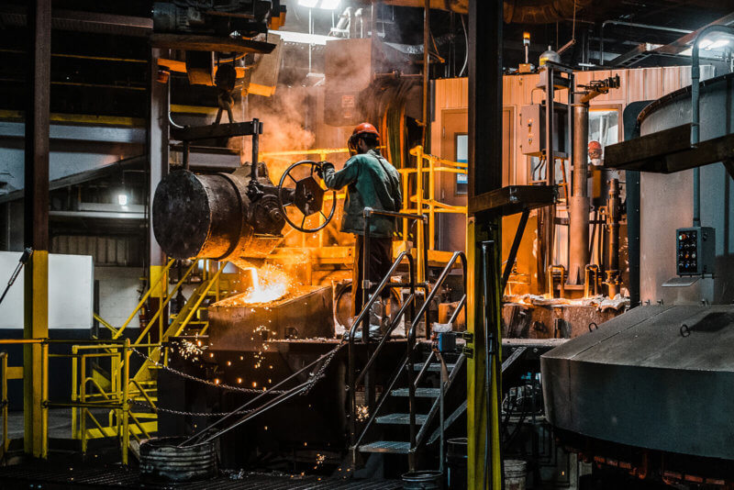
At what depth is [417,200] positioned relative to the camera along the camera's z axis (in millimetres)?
10422

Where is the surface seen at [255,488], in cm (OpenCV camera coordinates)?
(-94, 206, 645)

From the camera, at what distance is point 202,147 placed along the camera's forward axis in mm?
15227

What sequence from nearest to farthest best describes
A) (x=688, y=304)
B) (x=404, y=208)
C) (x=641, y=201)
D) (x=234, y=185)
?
(x=688, y=304) → (x=641, y=201) → (x=234, y=185) → (x=404, y=208)

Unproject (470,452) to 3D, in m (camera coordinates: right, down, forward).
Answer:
(0.69, 1.39, 5.12)

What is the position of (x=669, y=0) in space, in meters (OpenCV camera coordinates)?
(6.20, -5.02, 15.67)

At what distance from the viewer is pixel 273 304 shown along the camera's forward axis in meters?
8.60

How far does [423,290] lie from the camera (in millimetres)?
10109

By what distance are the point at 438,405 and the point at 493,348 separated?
2001 mm

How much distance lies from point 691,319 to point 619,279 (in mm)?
5627

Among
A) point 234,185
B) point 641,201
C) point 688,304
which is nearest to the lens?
point 688,304

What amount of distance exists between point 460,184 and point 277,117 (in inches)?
149

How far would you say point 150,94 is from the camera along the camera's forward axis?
14656 mm

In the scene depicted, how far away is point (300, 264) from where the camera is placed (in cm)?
1122

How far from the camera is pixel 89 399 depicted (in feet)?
48.7

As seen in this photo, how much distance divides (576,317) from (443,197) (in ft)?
16.9

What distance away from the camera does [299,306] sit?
8766mm

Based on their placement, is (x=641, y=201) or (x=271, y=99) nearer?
(x=641, y=201)

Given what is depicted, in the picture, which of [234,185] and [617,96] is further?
[617,96]

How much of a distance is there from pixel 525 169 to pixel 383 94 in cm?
297

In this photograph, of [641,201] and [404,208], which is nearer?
[641,201]

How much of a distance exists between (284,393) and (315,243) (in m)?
5.12

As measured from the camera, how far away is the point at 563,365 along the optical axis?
6.02 meters
